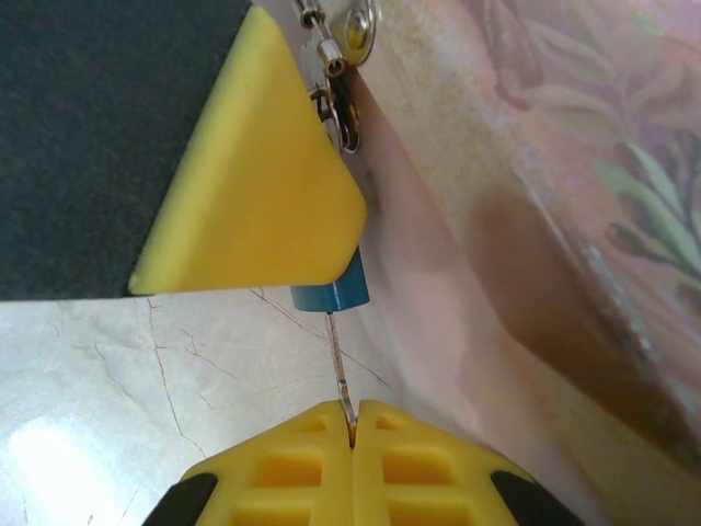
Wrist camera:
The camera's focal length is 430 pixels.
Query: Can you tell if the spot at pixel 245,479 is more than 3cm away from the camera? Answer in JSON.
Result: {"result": true}
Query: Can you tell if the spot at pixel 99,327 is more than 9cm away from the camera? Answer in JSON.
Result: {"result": true}
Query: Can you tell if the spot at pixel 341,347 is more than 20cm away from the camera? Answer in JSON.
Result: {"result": false}
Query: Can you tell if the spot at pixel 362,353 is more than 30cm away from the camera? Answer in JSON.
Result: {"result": false}
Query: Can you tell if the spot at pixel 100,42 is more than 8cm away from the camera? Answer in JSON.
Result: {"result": false}
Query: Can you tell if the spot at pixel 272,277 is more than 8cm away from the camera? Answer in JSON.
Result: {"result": false}
